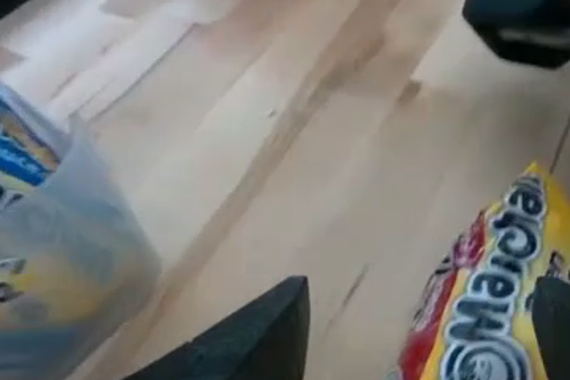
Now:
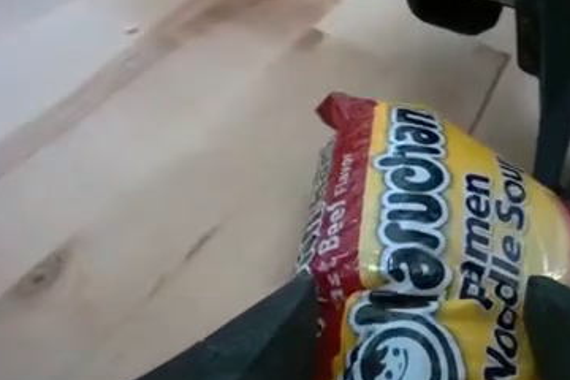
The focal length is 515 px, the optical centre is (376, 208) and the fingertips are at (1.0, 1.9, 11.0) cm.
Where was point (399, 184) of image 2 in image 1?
[502, 246]
